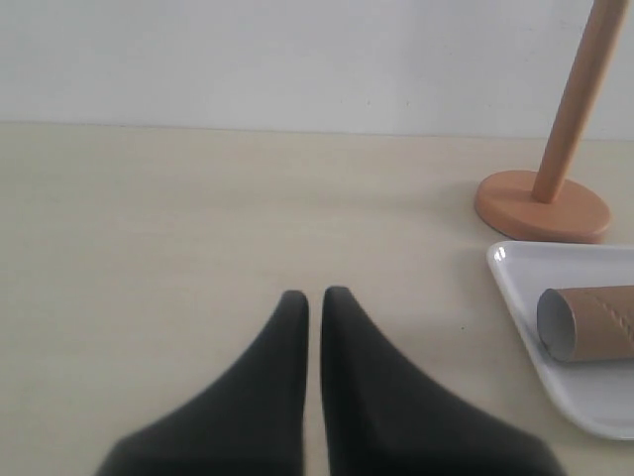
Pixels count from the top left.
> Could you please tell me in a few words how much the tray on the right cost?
Sorry, the photo can't tell.
> Tell me which of the surface at 241,23 and the tray @ 584,396 sits nearer to the lens.
tray @ 584,396
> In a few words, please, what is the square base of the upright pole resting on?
The base is round, resting on the tabletop.
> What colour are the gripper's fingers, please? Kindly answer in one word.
Black
